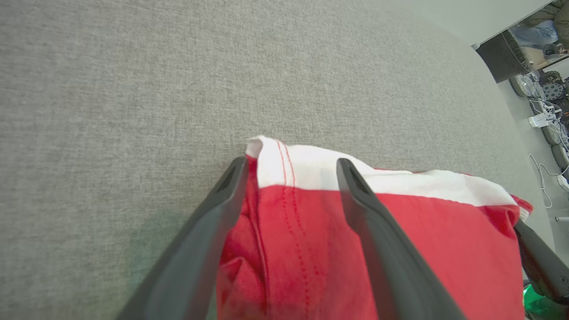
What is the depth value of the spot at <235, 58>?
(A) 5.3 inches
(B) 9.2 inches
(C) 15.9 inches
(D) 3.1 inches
A
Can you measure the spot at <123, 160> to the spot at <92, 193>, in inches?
0.7 inches.
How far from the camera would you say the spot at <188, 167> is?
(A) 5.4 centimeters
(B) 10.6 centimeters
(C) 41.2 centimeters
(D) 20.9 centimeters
B
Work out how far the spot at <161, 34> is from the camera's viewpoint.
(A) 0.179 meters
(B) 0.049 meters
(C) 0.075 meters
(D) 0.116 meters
D
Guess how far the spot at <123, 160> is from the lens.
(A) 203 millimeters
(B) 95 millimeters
B
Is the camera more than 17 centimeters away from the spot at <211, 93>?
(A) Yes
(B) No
B
